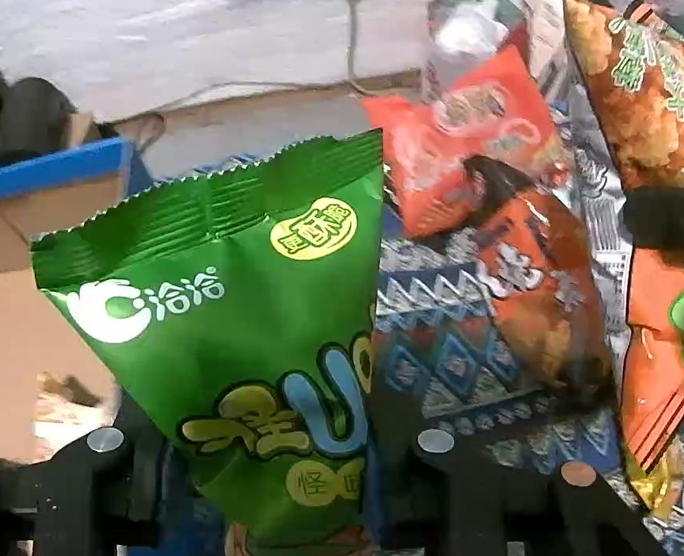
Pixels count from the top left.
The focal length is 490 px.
### I'm wondering how far the surface at (5, 499) is from the surface at (160, 50).
about 93 cm

### Guess how far the surface at (510, 431) is from the lens.
about 28 cm

### Tell me the distance between the surface at (510, 431) and the surface at (573, 458).
about 5 cm

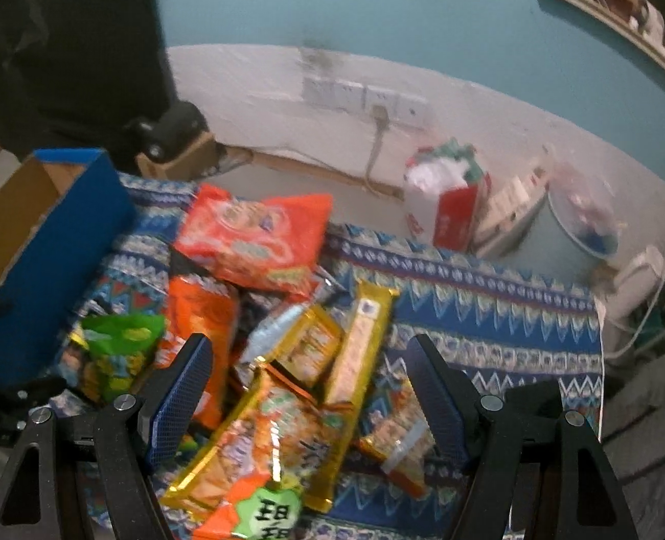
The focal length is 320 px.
### I'm wondering how far the surface at (132, 352) is from the surface at (294, 82).
about 80 cm

### Guess how far the surface at (294, 82) is from the lens.
about 76 cm

### Tell me the distance between the surface at (102, 118) and the surface at (308, 53).
about 63 cm

